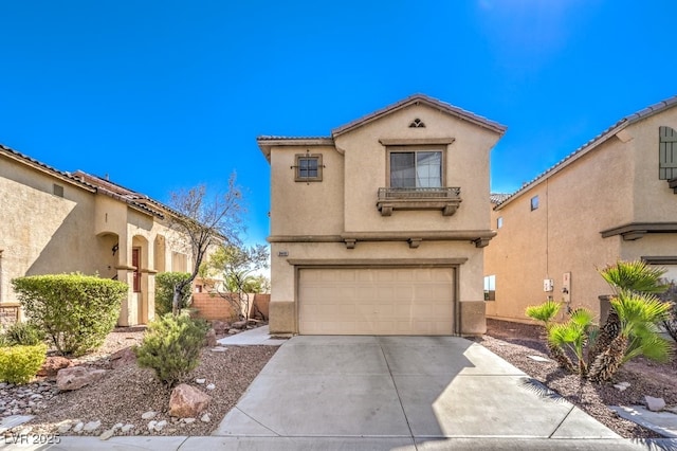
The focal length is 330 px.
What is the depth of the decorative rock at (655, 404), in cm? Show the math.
Edges: (644, 400), (666, 404)
Physical size ≈ 35.9 cm
Size in the image = √((666 - 644)² + (404 - 400)²) = 22 px
Distance = focal length × physical size / size in the image = 330 × 35.9 / 22 = 538.5 cm
